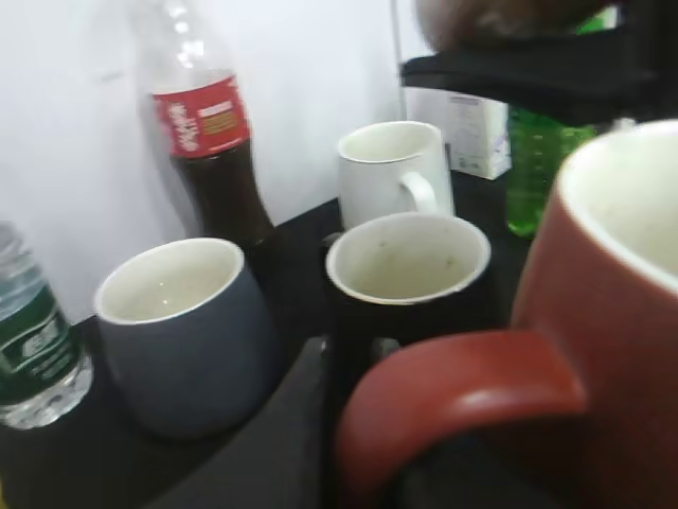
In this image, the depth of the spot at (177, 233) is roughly 42.7cm.
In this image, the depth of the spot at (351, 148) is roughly 41.0cm.
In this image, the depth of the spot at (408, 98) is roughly 52.7cm.
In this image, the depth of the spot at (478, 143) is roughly 48.4cm.
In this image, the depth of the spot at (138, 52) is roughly 36.9cm.
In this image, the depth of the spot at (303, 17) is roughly 43.2cm.
